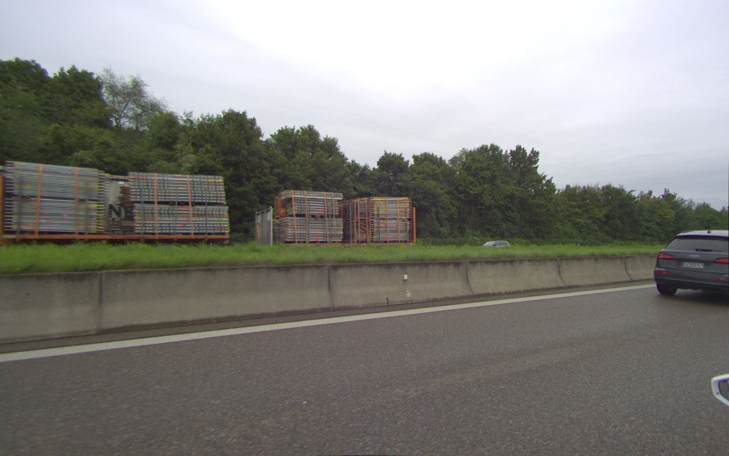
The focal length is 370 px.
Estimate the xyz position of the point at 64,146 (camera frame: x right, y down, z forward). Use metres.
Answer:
(-24.54, -6.57, 30.29)

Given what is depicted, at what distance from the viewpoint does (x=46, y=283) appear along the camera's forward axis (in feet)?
16.2

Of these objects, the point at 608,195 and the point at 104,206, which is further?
the point at 608,195

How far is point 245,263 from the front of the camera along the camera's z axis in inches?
249

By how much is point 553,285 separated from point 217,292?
8.53 m

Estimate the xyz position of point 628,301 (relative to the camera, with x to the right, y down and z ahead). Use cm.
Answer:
(568, 147, 815)

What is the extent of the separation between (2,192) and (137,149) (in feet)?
79.5

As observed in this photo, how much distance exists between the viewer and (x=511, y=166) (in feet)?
205

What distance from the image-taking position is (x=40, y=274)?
496cm

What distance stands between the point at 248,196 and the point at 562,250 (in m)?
11.1

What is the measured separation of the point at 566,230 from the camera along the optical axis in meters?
61.1

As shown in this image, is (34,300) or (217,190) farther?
(217,190)

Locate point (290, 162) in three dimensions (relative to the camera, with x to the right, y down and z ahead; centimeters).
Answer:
(-800, -683, 3879)

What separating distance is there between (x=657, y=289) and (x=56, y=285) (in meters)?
10.6

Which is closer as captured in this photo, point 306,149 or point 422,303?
point 422,303

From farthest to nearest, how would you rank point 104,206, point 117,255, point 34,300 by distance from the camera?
point 104,206 → point 117,255 → point 34,300

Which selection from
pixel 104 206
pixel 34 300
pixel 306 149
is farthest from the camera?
pixel 306 149

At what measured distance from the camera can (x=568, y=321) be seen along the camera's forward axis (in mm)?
6188

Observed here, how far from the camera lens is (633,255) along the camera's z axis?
313 inches

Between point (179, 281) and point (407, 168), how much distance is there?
45.8 m

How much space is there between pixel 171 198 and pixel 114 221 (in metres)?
2.72

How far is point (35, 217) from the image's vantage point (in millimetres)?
11719

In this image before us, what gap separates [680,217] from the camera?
77.7 m
